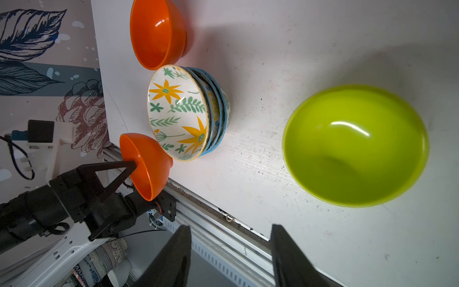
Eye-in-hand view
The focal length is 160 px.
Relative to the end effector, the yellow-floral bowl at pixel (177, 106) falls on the left.
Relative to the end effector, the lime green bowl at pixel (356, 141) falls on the right.
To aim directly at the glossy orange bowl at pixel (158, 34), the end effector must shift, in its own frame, up.
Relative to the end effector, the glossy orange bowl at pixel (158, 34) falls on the left.
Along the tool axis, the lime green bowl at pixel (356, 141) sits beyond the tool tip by 10 cm.
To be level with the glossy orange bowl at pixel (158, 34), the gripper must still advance 28 cm.
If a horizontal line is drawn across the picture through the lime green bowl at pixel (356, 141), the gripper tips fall below it.
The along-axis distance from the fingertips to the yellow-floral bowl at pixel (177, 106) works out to 20 cm.
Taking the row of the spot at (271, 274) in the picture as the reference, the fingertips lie above it.
